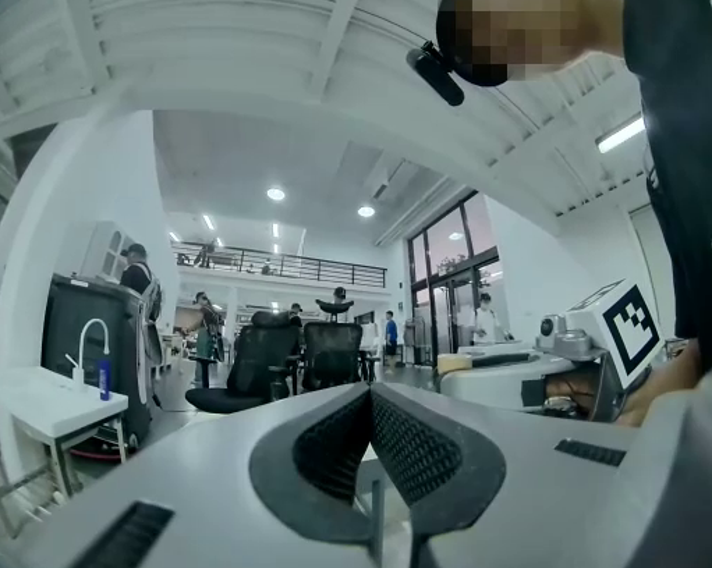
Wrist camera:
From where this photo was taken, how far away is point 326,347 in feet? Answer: Roughly 5.9 ft.
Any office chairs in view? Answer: Yes
